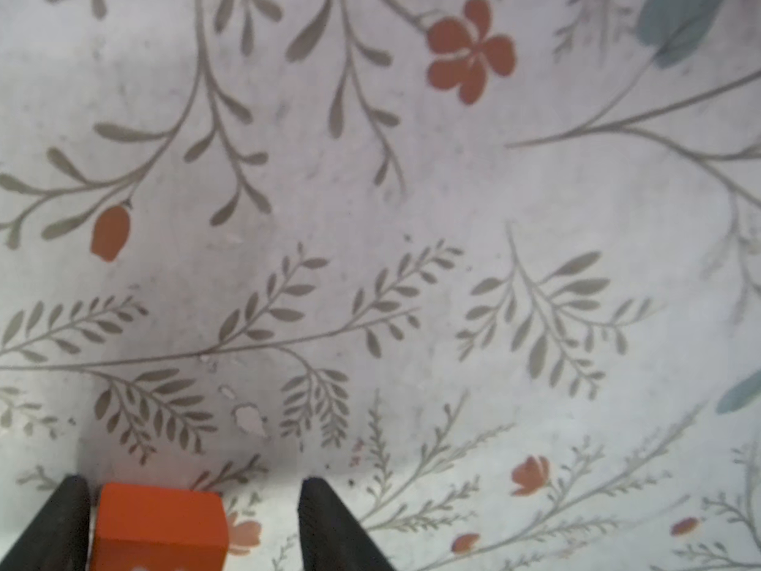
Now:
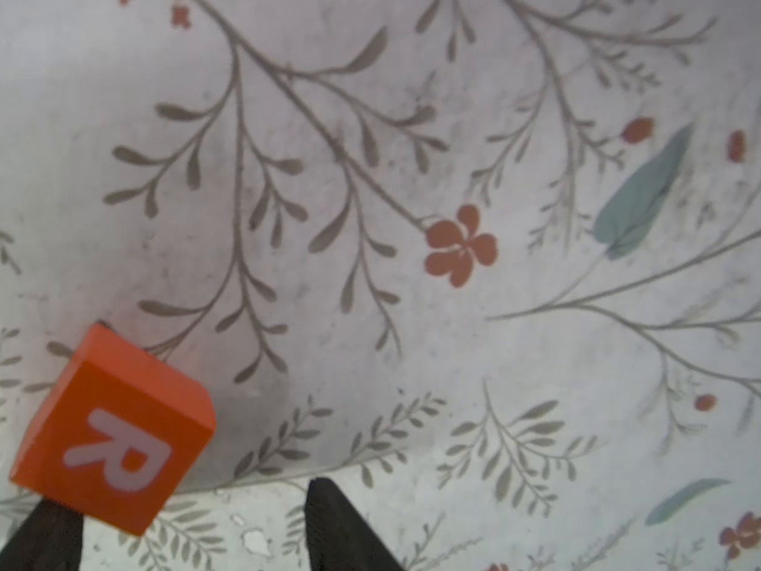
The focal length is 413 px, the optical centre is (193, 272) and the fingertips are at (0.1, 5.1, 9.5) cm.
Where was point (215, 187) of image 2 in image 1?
out of view
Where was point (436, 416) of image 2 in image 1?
[452, 269]
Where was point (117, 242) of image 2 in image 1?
[64, 50]
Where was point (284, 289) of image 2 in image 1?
[260, 108]
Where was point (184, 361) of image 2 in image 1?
[152, 198]
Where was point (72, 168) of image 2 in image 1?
out of view
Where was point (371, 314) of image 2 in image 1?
[367, 140]
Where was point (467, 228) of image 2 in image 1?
[477, 27]
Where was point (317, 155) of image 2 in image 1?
out of view
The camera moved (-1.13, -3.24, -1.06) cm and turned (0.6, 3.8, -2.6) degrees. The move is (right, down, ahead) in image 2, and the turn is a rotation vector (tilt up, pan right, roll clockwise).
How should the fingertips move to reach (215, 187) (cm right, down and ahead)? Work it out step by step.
Same point in image 1: out of view, so can't triangulate
Depth by eye ≈ 8.5 cm
Right of the camera ≈ 0.4 cm
Down from the camera ≈ -1.6 cm
Offset = (right, down, depth) − fingertips = (0.4, -1.6, 8.5) − (0.1, 5.1, 9.5) = (0.3, -6.7, -1.0) cm
Is that point where the fingertips would close? no
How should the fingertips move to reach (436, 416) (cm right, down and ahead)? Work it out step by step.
Same point in image 1: (452, 269)
Lens distortion: small
Without the rotation = (452, 269) rotated by (-0.6, -3.8, 2.6) degrees = (415, 284)
Parallax in y = 284 − 416 = -132 px
Pixels from centre = 284 − 272 = 12 px
Depth = (focal length × move down − pixels from centre × move ahead) / parallax = (413 × (-3.24) − 12 × (-1.06)) / (-132) = (-1338.12 − (-12.72)) / (-132) = -1325.4 / (-132) = 10.0 cm
Right of the camera ≈ 5.9 cm
Down from the camera ≈ 3.3 cm
Offset = (right, down, depth) − fingertips = (5.9, 3.3, 10.0) − (0.1, 5.1, 9.5) = (5.8, -1.8, 0.5) cm
Is that point where the fingertips would close? no
